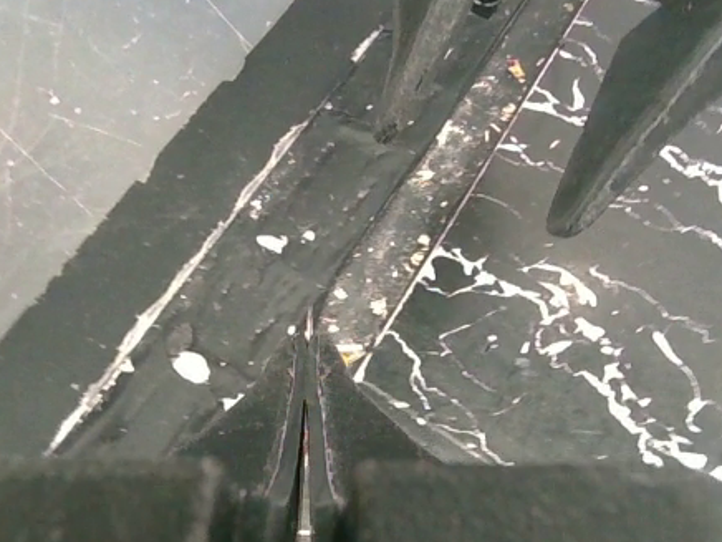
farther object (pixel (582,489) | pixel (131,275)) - Pixel (131,275)
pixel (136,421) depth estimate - 0.30 m
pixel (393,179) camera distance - 0.37 m
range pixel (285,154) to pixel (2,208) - 0.15 m
